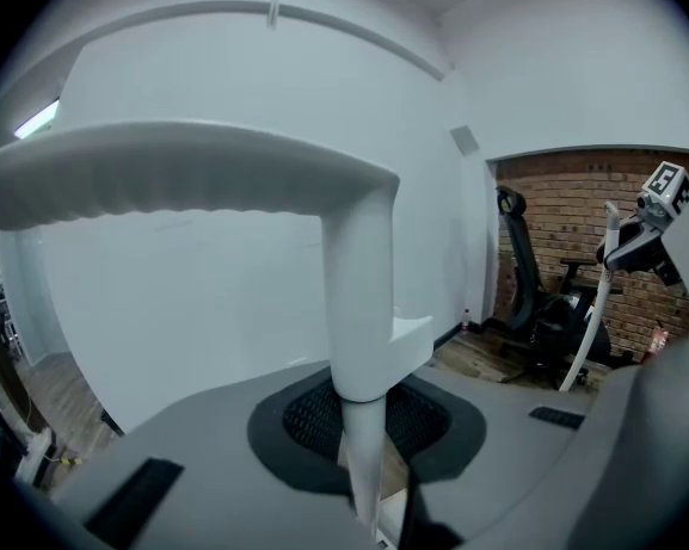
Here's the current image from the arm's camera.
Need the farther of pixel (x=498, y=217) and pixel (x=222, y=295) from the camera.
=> pixel (x=498, y=217)
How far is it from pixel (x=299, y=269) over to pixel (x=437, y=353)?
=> about 117.2 cm
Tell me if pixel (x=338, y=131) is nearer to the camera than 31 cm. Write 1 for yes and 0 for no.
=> 0
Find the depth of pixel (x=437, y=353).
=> about 118.4 cm
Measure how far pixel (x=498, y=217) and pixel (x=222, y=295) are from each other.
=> about 181.9 cm
